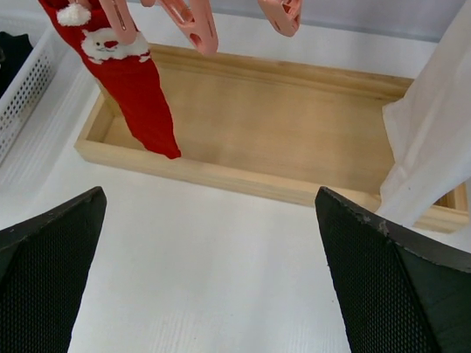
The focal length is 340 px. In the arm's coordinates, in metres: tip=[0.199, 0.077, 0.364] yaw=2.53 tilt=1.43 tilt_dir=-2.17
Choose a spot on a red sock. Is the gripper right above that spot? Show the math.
Red sock: at (125, 69)
Going straight down, the gripper lands at: (226, 303)
Gap right in the picture ≈ -0.087 m
Gap up in the picture ≈ 0.167 m
Picture right, in the arm's axes = (cos(yaw), sin(yaw)) = (cos(2.53), sin(2.53)) = (-0.819, 0.574)
Picture up, in the arm's axes = (-sin(yaw), cos(yaw)) = (-0.574, -0.819)
Move = gap right × picture right + gap up × picture up = -0.087 × (-0.819, 0.574) + 0.167 × (-0.574, -0.819) = (-0.025, -0.187) m
New position = tip + move = (0.199, 0.077) + (-0.025, -0.187) = (0.174, -0.110) m
Distance to move = √((-0.025)² + (-0.187)²) = 0.189 m
Lined up (within 0.02 m)? 0.189 ≥ 0.02, so no
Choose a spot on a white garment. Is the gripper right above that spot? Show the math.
White garment: at (433, 107)
Going straight down, the gripper lands at: (226, 303)
Gap right in the picture ≈ 0.271 m
Gap up in the picture ≈ 0.209 m
Picture right, in the arm's axes = (cos(yaw), sin(yaw)) = (cos(2.53), sin(2.53)) = (-0.819, 0.574)
Picture up, in the arm's axes = (-sin(yaw), cos(yaw)) = (-0.574, -0.819)
Move = gap right × picture right + gap up × picture up = 0.271 × (-0.819, 0.574) + 0.209 × (-0.574, -0.819) = (-0.342, -0.016) m
New position = tip + move = (0.199, 0.077) + (-0.342, -0.016) = (-0.143, 0.061) m
Distance to move = √((-0.342)² + (-0.016)²) = 0.342 m
Lined up (within 0.02 m)? 0.342 ≥ 0.02, so no
